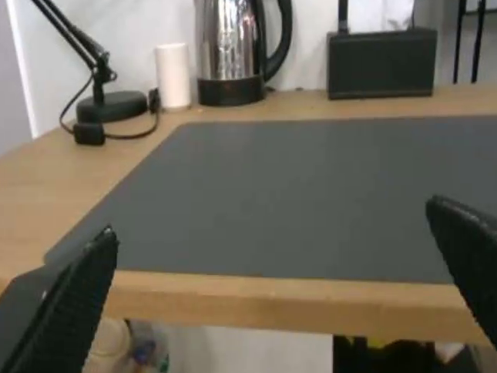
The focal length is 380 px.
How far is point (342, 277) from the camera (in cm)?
24.0
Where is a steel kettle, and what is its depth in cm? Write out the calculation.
Pixel: (236, 66)
Edges: (196, 25), (291, 25)
Size in the image = 291 − 196 = 95 px
Actual size ≈ 19.8 cm
Depth = focal length × actual size / size in the image = 380 × 19.8 / 95 = 79.2 cm
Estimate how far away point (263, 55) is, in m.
0.777
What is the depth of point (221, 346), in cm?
113.5
